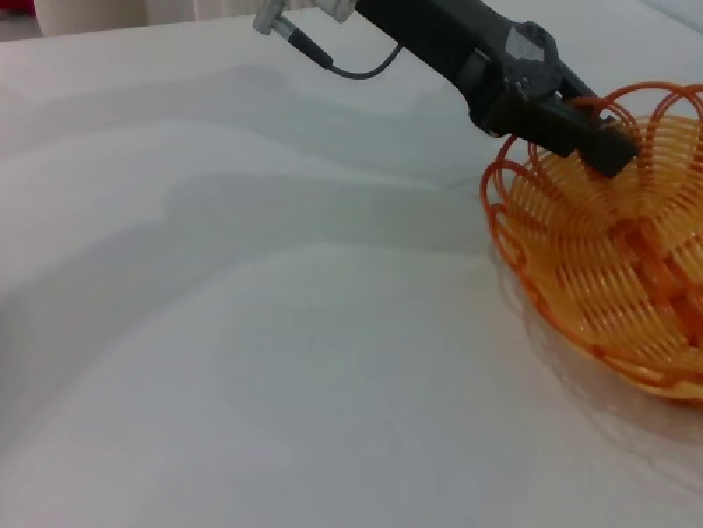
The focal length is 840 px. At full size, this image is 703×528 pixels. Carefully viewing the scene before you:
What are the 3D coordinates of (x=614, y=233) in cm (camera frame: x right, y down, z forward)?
(11.9, -1.4, 38.5)

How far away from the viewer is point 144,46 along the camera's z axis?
633 mm

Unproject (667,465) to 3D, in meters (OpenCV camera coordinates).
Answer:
(0.104, 0.067, 0.285)

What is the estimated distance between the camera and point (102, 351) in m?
0.34

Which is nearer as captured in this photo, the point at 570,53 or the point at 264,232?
the point at 264,232

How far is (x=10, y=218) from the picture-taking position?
0.43 metres

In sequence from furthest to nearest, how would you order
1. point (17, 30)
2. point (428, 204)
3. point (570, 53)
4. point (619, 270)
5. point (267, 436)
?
point (17, 30) → point (570, 53) → point (428, 204) → point (619, 270) → point (267, 436)

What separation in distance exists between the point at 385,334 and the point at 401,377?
2.7 centimetres

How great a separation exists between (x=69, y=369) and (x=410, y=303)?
5.54 inches

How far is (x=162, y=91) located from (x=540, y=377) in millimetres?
348

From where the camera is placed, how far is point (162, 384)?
0.32 meters

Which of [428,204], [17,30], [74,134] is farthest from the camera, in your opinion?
[17,30]

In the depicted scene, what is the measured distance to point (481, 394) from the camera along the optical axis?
315mm

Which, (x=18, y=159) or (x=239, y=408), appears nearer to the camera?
(x=239, y=408)

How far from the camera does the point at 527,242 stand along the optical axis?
1.239 feet

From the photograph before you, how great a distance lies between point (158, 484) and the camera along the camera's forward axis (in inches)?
11.16

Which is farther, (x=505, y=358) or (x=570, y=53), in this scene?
(x=570, y=53)

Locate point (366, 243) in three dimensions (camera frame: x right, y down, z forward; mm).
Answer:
(7, -10, 403)

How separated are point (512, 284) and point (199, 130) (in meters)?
0.23

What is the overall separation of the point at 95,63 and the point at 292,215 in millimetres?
266

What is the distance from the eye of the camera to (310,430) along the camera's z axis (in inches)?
11.88

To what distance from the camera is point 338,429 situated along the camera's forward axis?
302 millimetres

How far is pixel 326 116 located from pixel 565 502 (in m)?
0.31
